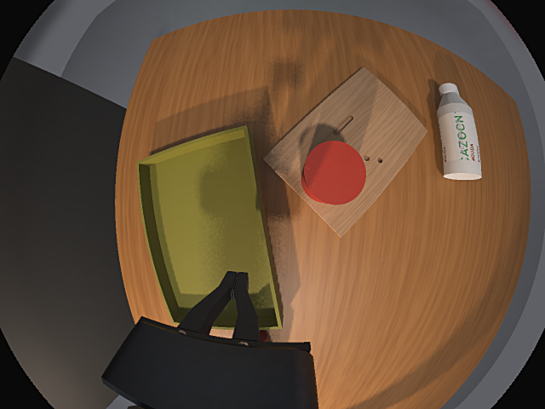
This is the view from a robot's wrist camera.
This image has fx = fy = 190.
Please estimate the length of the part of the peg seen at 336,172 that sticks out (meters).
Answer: 0.049
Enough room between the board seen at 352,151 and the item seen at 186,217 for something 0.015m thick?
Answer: No
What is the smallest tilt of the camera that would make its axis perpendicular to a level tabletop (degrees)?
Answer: 6
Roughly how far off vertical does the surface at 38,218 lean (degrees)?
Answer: 0
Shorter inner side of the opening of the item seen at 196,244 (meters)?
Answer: 0.140
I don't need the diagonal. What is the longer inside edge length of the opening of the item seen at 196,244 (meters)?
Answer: 0.209
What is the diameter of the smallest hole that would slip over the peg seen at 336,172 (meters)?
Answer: 0.049
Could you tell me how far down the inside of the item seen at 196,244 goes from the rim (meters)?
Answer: 0.022
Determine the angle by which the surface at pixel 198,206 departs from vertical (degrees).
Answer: 90
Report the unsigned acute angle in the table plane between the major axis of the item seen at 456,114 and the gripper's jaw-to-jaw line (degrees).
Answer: 88
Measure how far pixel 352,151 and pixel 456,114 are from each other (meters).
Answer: 0.167
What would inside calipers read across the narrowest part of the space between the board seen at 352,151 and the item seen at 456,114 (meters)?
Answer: 0.021
